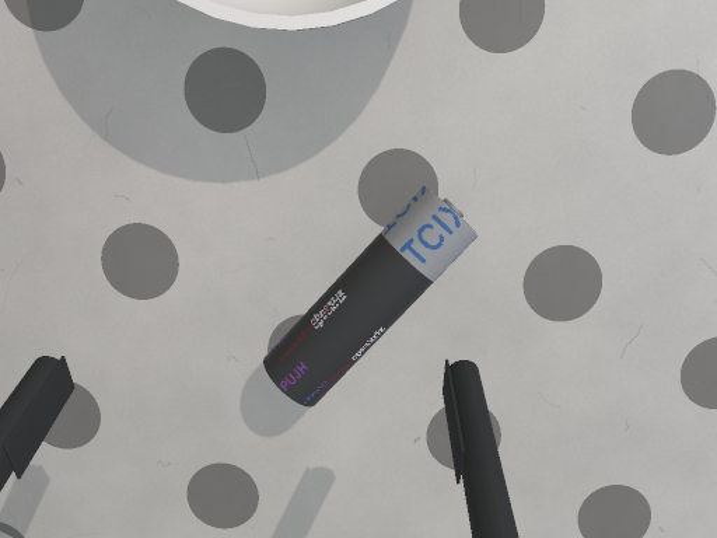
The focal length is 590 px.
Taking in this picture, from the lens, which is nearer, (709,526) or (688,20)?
(688,20)

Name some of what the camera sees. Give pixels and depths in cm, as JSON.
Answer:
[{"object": "battery", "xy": [369, 297], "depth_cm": 16.3}]

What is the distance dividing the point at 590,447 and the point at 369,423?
7.2 cm

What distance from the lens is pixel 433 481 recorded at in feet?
0.64

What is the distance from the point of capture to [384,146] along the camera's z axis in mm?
176

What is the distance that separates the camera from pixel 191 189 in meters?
0.18

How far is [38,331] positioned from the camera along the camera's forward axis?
0.19 meters

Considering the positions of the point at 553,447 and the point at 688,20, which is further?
the point at 553,447

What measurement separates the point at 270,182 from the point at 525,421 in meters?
0.11

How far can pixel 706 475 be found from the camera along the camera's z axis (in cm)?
19.4

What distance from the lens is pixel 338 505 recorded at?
0.20 meters

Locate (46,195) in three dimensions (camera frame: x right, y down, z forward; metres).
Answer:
(-0.095, -0.022, 0.180)

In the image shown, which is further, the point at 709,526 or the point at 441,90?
the point at 709,526

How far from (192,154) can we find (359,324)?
71 mm

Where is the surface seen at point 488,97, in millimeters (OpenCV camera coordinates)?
(38, -50, 172)

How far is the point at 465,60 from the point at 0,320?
0.16 metres

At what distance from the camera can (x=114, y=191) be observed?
18.0 centimetres

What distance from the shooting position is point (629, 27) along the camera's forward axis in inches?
6.61
